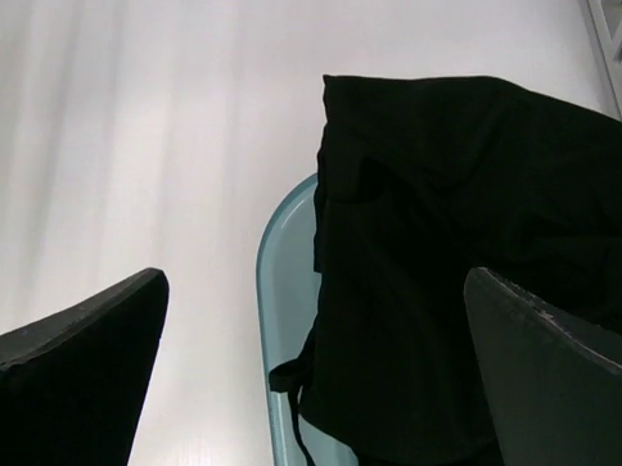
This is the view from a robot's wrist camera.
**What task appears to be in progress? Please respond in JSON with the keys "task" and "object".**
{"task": "possibly preparing to grasp or move the fabric", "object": "dark fabric"}

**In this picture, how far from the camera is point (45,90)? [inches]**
About 23.1 in.

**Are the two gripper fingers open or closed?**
The two gripper fingers are open, with a wide gap between them.

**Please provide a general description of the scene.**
A piece of dark fabric lies loosely over a pale blue tray or similar shallow item with a rounded corner, on a white surface. Two dark gripper fingers enter the view from the left and right edges, and part of a grey object is visible in the upper right corner.

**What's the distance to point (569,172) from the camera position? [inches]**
About 9.7 in.

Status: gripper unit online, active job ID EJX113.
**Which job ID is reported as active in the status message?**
The active job ID is EJX113.

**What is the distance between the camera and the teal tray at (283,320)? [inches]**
About 14.0 in.

